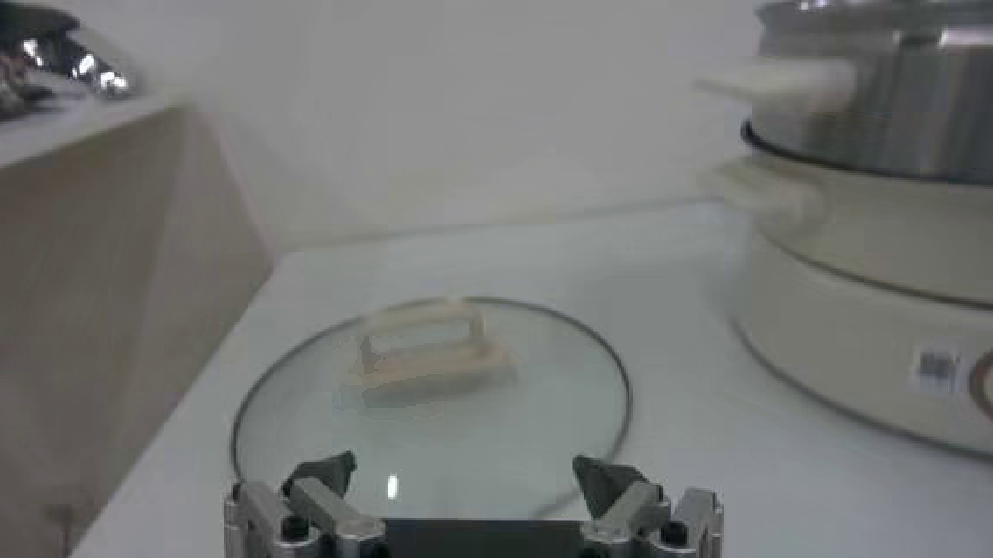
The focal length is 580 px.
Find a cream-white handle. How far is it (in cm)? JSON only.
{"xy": [806, 86], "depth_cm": 27.9}
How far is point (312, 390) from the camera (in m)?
0.45
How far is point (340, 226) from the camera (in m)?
0.72
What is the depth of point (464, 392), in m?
0.42
